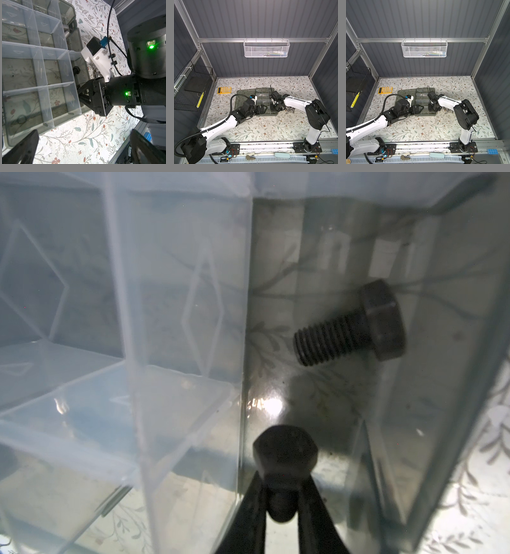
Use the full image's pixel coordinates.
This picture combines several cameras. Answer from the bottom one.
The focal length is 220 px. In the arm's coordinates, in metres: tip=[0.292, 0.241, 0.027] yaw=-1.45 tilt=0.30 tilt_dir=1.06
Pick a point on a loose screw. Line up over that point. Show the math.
Loose screw: at (352, 327)
Where the gripper would land: (280, 481)
Offset right in the picture ~ 0.024 m
Offset up in the picture ~ 0.065 m
Picture right, in the arm's axes = (cos(yaw), sin(yaw)) = (cos(-1.45), sin(-1.45)) = (0.121, -0.993)
Picture up, in the arm's axes = (-sin(yaw), cos(yaw)) = (0.993, 0.121)
Move = offset right * picture right + offset up * picture up = 0.024 * (0.121, -0.993) + 0.065 * (0.993, 0.121) = (0.067, -0.016) m
Goal = tip + move = (0.292, 0.241) + (0.067, -0.016) = (0.359, 0.225) m
Length of the move = sqrt(0.067**2 + (-0.016)**2) = 0.069 m
Already lined up (within 0.02 m)? 0.069 >= 0.02, so no
